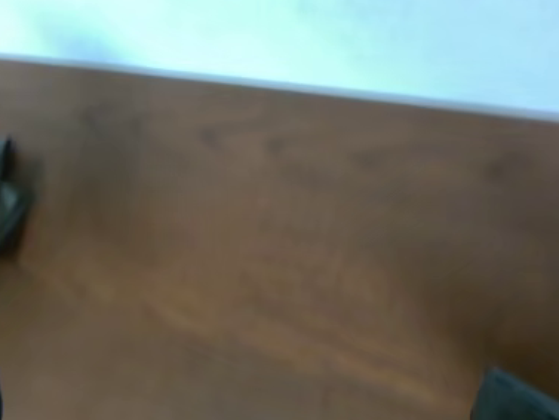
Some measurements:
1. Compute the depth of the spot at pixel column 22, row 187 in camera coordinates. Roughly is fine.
The spot at pixel column 22, row 187 sits about 60 cm away.
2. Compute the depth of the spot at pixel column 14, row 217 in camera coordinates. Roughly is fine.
The spot at pixel column 14, row 217 sits about 55 cm away.
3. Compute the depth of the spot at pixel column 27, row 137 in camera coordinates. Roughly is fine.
The spot at pixel column 27, row 137 sits about 66 cm away.
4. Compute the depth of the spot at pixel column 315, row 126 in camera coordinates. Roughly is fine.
The spot at pixel column 315, row 126 sits about 59 cm away.
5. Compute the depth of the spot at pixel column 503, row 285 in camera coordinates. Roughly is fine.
The spot at pixel column 503, row 285 sits about 44 cm away.
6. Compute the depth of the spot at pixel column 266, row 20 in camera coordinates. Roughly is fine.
The spot at pixel column 266, row 20 sits about 58 cm away.
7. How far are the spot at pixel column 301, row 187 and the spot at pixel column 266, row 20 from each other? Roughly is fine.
21 cm
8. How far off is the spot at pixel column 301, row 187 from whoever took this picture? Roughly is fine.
Its depth is about 54 cm.
